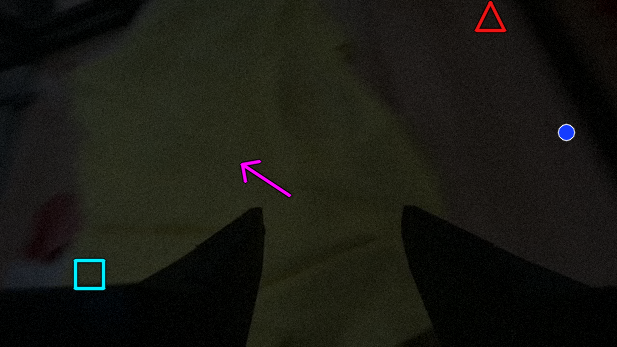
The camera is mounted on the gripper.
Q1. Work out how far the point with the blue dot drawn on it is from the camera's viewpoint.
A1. 26.7 centimetres.

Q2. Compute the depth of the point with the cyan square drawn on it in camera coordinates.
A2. 28.6 centimetres.

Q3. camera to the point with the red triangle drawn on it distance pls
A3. 33.3 centimetres.

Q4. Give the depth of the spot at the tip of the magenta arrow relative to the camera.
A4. 31.8 centimetres.

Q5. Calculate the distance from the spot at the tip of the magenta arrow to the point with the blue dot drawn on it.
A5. 29.6 centimetres.

